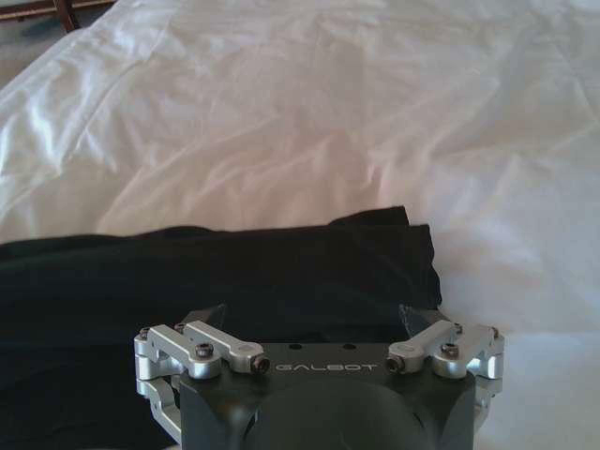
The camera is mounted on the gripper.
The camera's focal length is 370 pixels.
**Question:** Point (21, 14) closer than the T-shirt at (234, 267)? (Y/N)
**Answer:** N.

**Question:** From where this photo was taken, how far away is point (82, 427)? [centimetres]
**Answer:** Around 24 centimetres.

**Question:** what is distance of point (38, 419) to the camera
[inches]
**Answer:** Around 10 inches.

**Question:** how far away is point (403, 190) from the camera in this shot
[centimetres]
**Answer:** Around 36 centimetres.

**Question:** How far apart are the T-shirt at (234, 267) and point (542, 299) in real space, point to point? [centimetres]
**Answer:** Around 23 centimetres.

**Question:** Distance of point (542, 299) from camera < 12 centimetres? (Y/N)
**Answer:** N.

